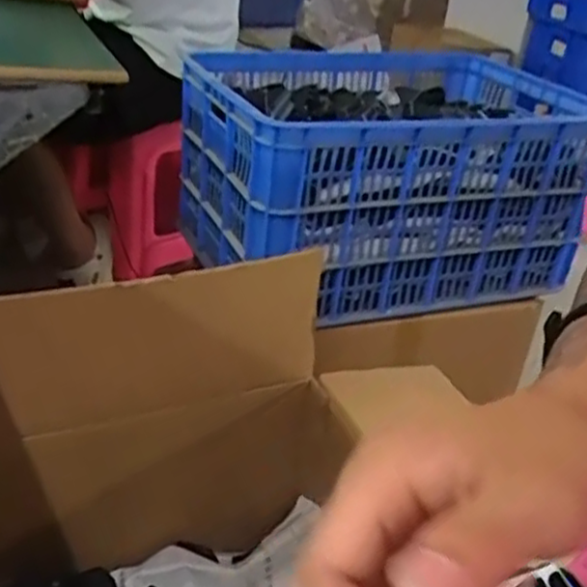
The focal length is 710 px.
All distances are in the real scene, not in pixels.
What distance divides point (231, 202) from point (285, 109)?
0.16 meters

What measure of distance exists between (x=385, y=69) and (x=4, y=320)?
85.1 cm

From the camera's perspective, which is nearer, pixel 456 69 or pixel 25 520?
pixel 25 520

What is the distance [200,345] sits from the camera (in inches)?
31.06

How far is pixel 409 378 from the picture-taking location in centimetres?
95.5

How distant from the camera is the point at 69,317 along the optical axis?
0.68m

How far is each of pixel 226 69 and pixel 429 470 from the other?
0.98 m

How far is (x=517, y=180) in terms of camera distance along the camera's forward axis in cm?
101.1

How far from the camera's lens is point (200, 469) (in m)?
0.88

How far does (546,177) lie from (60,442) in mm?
743

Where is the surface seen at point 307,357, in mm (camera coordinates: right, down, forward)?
(17, 78, 866)

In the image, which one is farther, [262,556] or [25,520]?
[262,556]

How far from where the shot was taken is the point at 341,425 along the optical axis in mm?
909

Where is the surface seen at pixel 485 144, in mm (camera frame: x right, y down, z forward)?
(257, -200, 960)

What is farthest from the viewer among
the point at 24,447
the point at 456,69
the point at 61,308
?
the point at 456,69

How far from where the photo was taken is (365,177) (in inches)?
35.81

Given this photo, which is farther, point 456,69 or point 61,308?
point 456,69

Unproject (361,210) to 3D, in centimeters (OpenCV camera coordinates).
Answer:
(8.9, -10.8, 93.3)

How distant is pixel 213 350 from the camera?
0.80 m

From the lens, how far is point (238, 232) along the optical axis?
97.7 cm

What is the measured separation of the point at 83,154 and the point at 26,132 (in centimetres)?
74.3

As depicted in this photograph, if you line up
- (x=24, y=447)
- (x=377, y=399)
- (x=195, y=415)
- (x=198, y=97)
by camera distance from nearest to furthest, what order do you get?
(x=24, y=447) < (x=195, y=415) < (x=377, y=399) < (x=198, y=97)

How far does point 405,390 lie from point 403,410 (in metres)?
0.03
